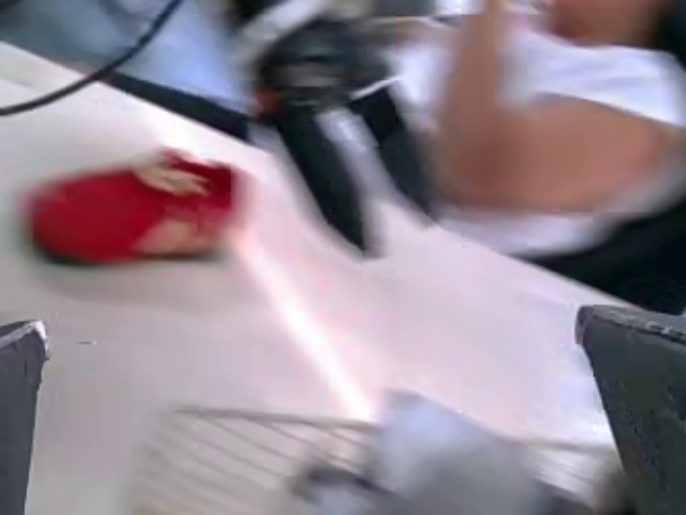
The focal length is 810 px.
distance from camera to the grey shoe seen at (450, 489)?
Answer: 9.8 inches
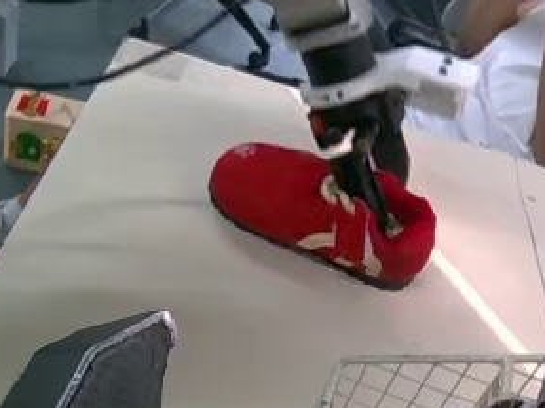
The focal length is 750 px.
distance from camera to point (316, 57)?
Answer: 18.0 inches
